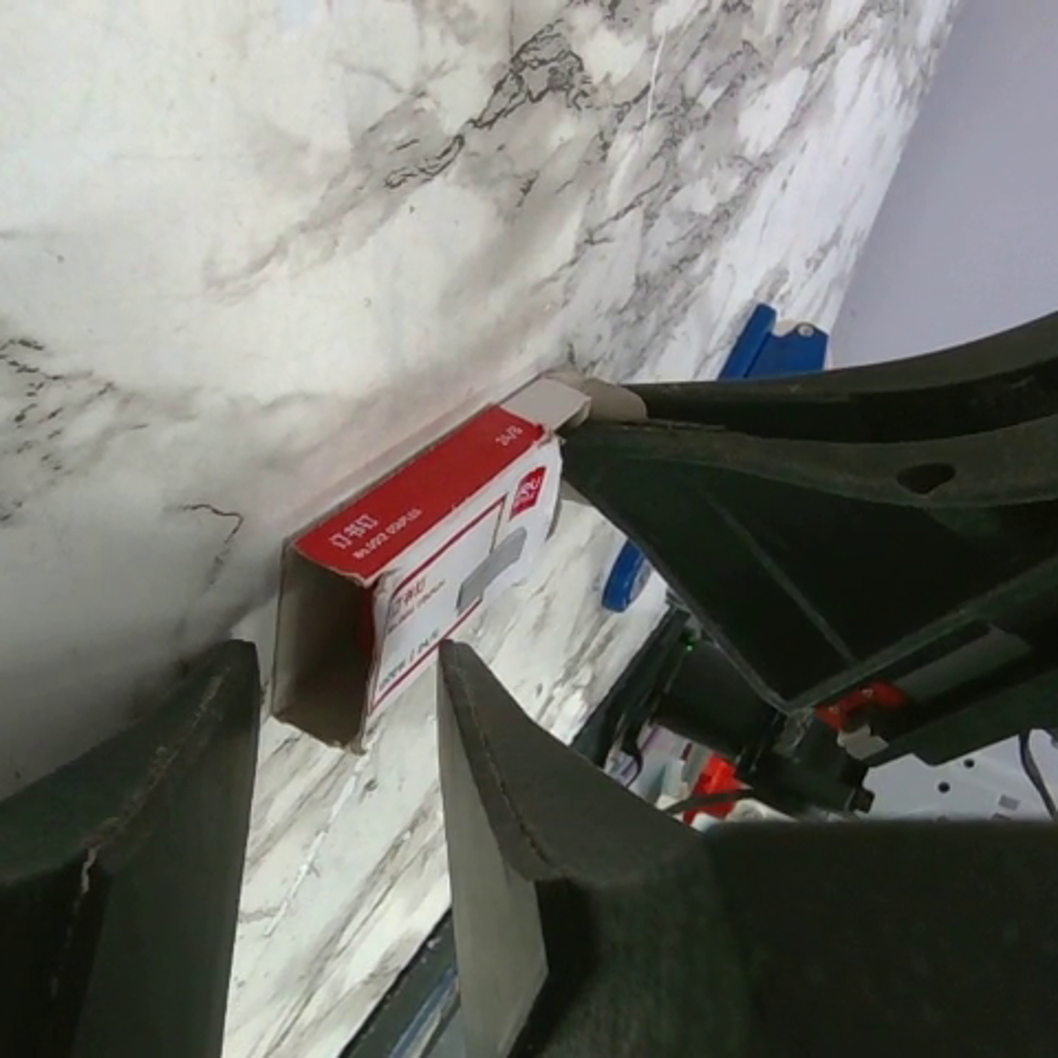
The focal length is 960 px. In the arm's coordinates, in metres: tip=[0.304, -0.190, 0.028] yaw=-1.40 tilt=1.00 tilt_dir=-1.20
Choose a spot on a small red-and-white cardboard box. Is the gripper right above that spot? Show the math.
Small red-and-white cardboard box: pixel (393, 571)
Where the gripper would land: (340, 658)
Offset right in the image ~ 0.010 m
Offset up in the image ~ 0.012 m
Image right, in the arm's axes = (cos(yaw), sin(yaw)) = (cos(-1.40), sin(-1.40)) = (0.170, -0.985)
Image up, in the arm's axes = (-sin(yaw), cos(yaw)) = (0.985, 0.170)
Move = offset right * image right + offset up * image up = 0.010 * (0.170, -0.985) + 0.012 * (0.985, 0.170) = (0.014, -0.008) m
Target = tip + move = (0.304, -0.190) + (0.014, -0.008) = (0.318, -0.198) m
Distance to move = sqrt(0.014**2 + (-0.008)**2) = 0.016 m
Lined up (within 0.02 m)? 0.016 < 0.02, so yes
